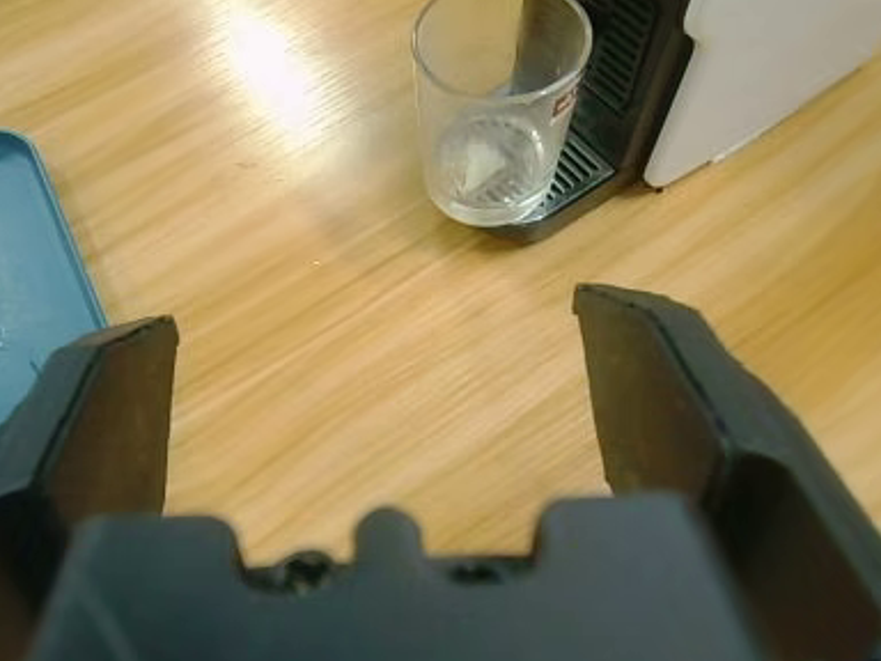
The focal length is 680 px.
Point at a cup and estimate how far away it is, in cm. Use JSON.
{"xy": [503, 42], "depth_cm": 31.6}
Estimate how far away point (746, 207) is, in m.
0.363
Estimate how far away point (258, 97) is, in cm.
41.9
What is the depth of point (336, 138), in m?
0.401
